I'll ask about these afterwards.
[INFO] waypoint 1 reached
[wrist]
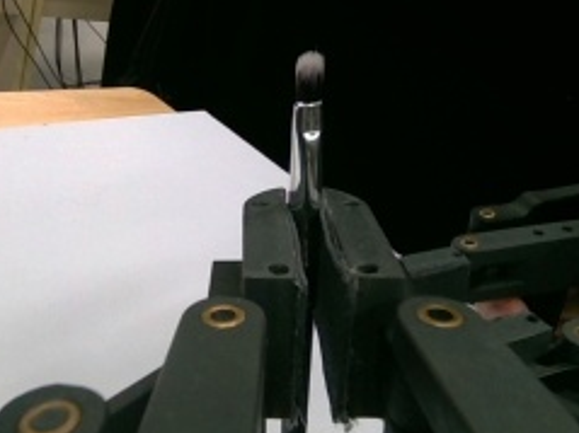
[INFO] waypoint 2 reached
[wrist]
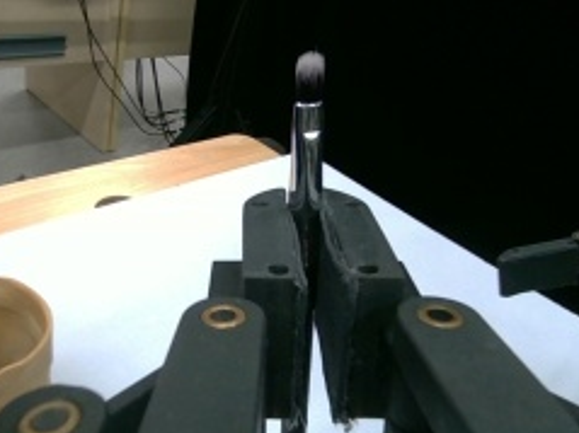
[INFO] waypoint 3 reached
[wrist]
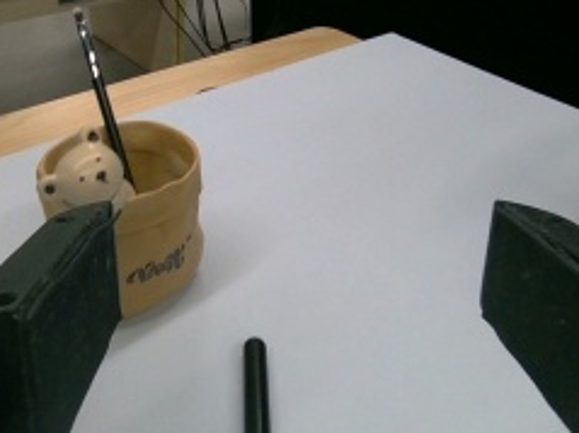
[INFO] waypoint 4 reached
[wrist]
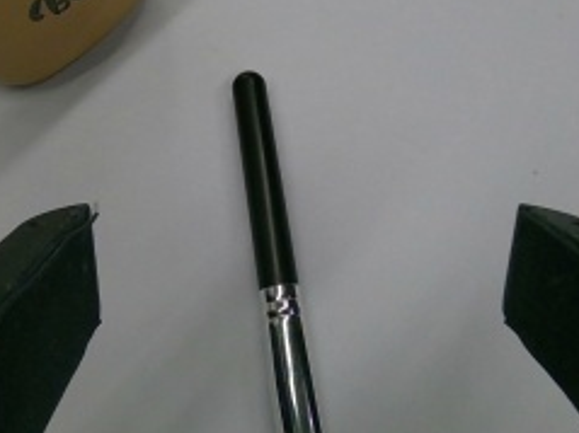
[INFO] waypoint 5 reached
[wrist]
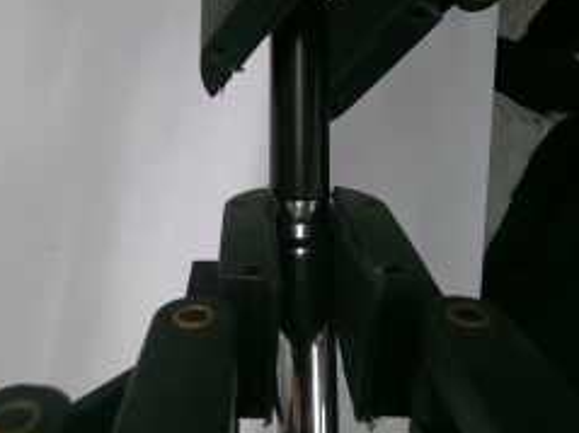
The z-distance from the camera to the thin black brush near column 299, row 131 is 9.1 cm.
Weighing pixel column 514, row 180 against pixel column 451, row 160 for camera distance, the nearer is pixel column 451, row 160.
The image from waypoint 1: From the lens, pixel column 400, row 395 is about 7.8 cm away.
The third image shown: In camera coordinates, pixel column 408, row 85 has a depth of 53.3 cm.
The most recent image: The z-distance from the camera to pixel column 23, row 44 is 20.0 cm.
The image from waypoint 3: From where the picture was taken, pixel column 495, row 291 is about 10.0 cm away.
